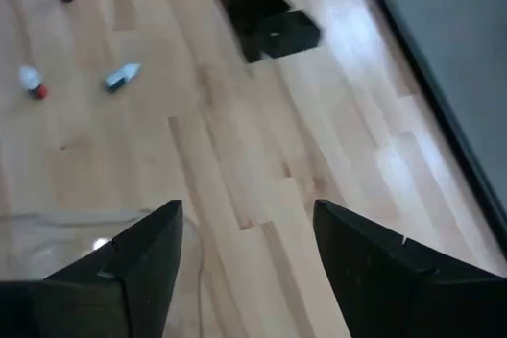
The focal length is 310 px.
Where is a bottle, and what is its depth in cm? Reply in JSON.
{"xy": [30, 77], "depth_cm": 31.7}
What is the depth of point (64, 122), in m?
0.35
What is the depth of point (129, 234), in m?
0.08
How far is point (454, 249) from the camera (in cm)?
42.4
